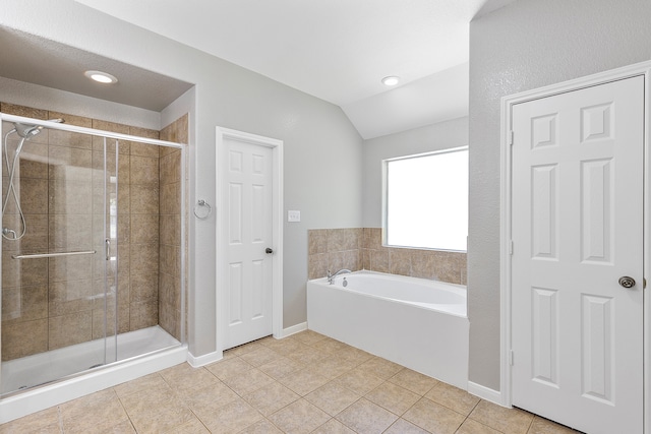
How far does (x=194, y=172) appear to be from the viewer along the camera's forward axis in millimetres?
2531

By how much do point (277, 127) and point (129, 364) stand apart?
2.44m

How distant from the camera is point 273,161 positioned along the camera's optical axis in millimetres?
3129

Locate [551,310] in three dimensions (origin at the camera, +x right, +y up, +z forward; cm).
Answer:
(138, -57, 182)

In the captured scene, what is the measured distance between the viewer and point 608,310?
1644mm

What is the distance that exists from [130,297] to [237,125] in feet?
6.45

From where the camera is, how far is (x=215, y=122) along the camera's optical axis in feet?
8.57

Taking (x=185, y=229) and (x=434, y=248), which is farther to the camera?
(x=434, y=248)

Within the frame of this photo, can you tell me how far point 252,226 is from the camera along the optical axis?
9.85ft

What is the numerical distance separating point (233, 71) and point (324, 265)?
2.25 meters

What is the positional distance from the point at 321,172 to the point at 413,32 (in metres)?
1.72

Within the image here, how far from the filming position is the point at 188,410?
1.94m

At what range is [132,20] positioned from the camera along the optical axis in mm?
2125

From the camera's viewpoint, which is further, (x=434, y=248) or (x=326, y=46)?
(x=434, y=248)

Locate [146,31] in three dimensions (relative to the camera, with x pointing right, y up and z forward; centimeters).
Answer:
(-133, 139, 223)

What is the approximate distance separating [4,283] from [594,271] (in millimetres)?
3764

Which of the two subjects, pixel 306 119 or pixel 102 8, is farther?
pixel 306 119

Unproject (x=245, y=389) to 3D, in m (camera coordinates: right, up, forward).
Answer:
(-0.58, -1.26, 2.17)

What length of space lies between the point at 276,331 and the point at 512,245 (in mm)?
2321

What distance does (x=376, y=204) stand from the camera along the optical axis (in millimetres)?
4020

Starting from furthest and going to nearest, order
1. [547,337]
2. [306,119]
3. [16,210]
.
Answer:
[306,119] > [16,210] > [547,337]

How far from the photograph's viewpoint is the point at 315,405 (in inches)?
78.5

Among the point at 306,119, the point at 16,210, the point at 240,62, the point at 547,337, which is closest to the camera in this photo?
the point at 547,337
